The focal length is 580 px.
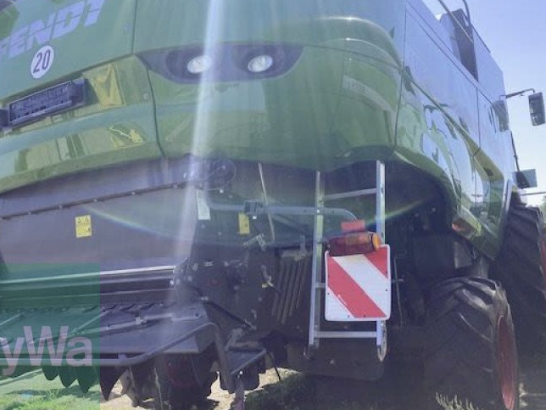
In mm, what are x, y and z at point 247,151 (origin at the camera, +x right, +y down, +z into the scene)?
(-130, -268, 2914)

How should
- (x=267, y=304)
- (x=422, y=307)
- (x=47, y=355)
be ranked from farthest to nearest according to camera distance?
(x=422, y=307) > (x=267, y=304) > (x=47, y=355)

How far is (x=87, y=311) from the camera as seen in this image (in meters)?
2.87

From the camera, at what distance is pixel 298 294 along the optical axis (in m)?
3.18

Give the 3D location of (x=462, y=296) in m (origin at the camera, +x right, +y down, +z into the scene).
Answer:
(1.09, 0.53, 3.39)

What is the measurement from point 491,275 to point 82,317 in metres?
4.28

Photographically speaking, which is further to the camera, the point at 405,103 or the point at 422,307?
the point at 422,307

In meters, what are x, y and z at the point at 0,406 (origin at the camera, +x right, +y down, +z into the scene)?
(-2.55, 1.88, 5.33)

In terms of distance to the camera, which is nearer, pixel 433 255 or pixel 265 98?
pixel 265 98

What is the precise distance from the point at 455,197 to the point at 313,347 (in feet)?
4.88

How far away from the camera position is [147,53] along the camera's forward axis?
2.87 meters

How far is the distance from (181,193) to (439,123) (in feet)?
5.82

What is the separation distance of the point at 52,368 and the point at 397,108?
215cm

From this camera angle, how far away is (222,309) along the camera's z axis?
2.76 m

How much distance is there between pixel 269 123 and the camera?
2.86 meters

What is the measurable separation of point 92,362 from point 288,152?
54.2 inches

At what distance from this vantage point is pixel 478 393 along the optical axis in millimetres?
3143

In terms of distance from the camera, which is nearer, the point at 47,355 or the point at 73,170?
the point at 47,355

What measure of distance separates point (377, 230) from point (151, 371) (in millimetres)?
1348

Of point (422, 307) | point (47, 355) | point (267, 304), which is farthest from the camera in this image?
point (422, 307)

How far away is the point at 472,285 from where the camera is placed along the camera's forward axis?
138 inches

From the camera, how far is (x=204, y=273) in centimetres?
275

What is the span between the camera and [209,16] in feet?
9.15
